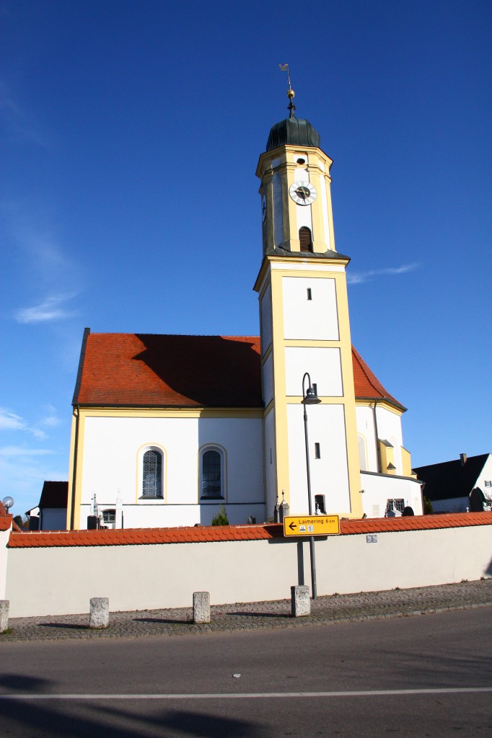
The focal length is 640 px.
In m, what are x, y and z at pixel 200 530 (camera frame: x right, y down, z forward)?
(-1.05, 3.71, 14.66)

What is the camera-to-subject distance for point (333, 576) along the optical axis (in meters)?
15.1

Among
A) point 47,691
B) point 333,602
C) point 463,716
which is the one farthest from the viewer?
point 333,602

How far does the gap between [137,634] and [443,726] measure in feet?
22.8

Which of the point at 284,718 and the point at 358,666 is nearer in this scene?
the point at 284,718

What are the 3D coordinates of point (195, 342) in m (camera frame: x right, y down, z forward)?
(-2.46, -1.29, 31.42)

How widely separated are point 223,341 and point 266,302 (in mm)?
6121

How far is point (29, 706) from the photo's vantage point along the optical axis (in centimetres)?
667

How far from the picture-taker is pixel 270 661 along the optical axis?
8680 mm

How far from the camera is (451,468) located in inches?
2393

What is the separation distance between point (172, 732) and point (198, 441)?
2086 cm

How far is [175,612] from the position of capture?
13711 millimetres

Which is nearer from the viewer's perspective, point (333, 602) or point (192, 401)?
point (333, 602)

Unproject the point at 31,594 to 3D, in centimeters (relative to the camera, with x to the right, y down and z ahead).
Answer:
(-467, 492, 1392)

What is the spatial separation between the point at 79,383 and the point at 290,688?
852 inches

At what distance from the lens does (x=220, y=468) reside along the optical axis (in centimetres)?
2636

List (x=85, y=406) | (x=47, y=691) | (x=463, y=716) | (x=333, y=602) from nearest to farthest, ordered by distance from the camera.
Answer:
(x=463, y=716), (x=47, y=691), (x=333, y=602), (x=85, y=406)

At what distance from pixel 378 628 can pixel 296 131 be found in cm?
2166

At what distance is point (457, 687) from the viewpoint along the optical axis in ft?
22.7

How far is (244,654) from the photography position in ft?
30.5

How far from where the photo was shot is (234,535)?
14.8 metres

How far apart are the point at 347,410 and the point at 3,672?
1695 centimetres

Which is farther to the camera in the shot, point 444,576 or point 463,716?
point 444,576
